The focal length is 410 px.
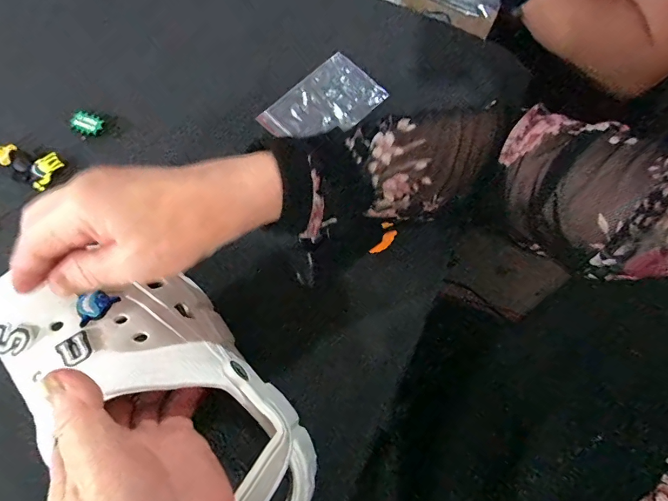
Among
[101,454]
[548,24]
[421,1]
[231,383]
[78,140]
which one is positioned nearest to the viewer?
[101,454]

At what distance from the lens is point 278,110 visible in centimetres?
39.7

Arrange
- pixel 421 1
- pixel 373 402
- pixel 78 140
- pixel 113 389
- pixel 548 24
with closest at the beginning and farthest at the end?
1. pixel 113 389
2. pixel 373 402
3. pixel 78 140
4. pixel 548 24
5. pixel 421 1

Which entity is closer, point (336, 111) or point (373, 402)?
point (373, 402)

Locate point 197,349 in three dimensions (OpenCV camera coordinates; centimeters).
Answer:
(-8.4, 6.1, 25.4)

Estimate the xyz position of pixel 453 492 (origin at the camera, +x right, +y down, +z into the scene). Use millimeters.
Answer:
(88, 178, 306)

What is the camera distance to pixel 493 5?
58.0cm

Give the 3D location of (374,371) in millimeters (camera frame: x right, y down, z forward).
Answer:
(34, 100, 342)

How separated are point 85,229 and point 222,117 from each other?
0.742ft

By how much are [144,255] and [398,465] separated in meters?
0.242

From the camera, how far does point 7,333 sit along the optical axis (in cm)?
25.2

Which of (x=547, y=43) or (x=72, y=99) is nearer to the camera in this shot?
(x=72, y=99)

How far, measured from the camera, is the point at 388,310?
344 mm

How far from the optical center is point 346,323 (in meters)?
0.350

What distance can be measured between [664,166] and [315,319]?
252mm

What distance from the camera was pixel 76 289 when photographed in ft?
0.755

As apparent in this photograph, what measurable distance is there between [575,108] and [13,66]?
0.660 meters

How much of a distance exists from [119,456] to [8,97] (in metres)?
0.389

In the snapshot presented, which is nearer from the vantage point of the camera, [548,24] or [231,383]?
[231,383]

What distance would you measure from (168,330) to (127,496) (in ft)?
0.339

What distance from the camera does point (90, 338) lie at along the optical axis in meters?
0.249

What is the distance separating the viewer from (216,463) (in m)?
0.222

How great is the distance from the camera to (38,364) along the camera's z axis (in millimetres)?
246
